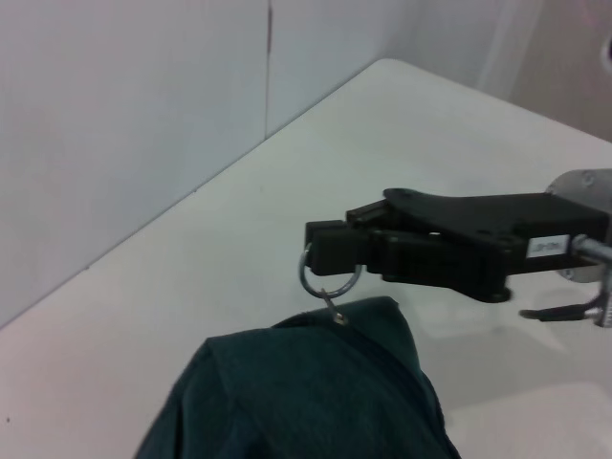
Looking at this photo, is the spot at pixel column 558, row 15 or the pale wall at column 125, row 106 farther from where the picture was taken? spot at pixel column 558, row 15
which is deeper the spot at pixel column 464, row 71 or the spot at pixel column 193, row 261 spot at pixel column 464, row 71
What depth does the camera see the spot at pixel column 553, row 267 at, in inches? 12.8
